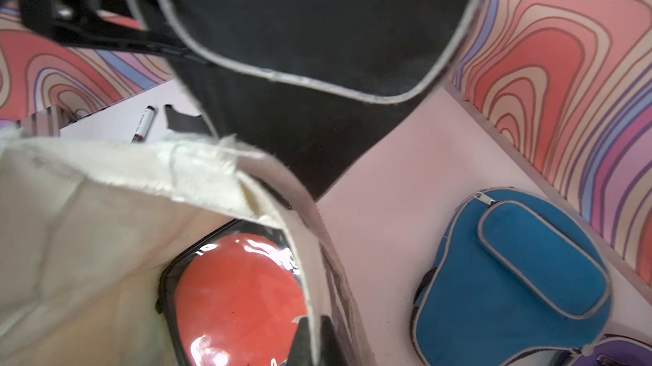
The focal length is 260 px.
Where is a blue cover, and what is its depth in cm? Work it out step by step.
Location: (506, 294)
Opposite edges: (413, 305), (599, 250)
Apparent span = √((599 − 413)² + (305 − 250)²) = 194 px
True span ≈ 25.6 cm
Depth = focal length × true span / apparent span = 260 × 25.6 / 194 = 34.3 cm
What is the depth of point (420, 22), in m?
0.126
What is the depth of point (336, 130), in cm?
19.2
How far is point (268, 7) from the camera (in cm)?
12.6
